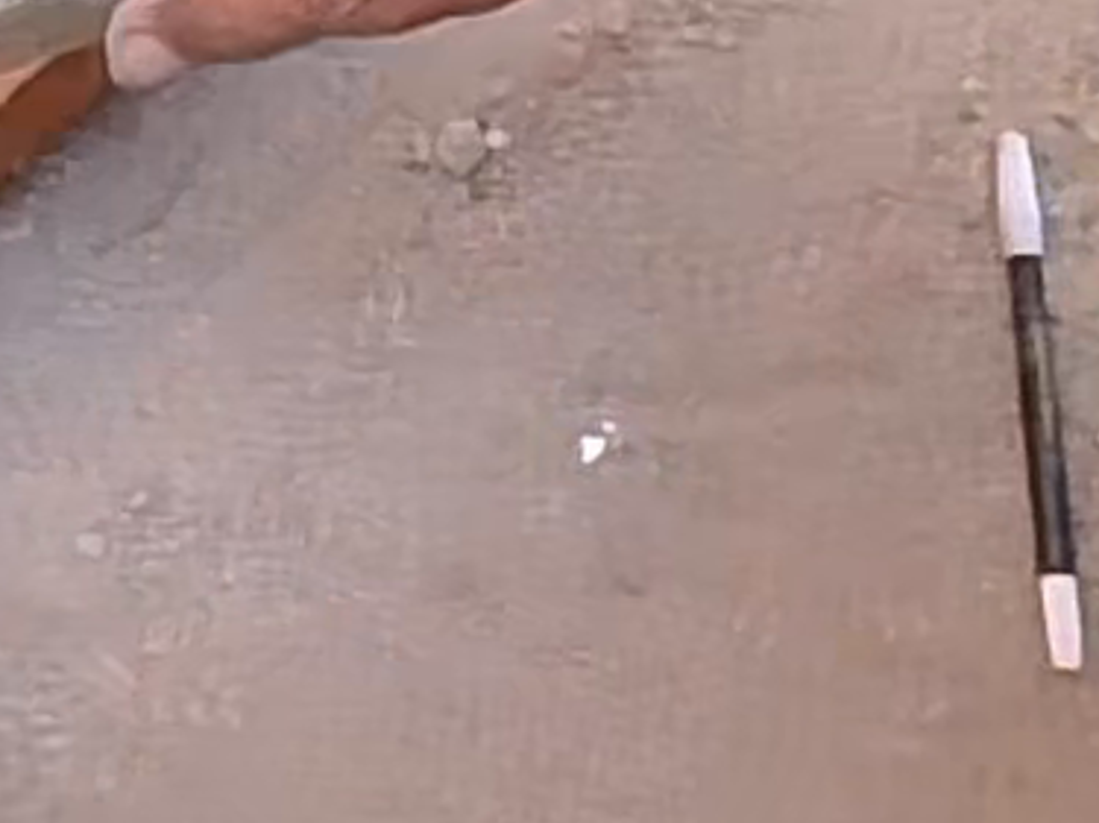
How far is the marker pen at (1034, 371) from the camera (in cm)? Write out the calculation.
Opposite edges: (1011, 130), (1073, 674)
True size across the view ≈ 14.6 cm
Size in pixels = sqrt((1073 - 1011)^2 + (674 - 130)^2) = 548 px
Focal length ≈ 1990 px
Distance from the camera = focal length * true size / size in pixels = 1990 * 14.6 / 548 = 53.0 cm
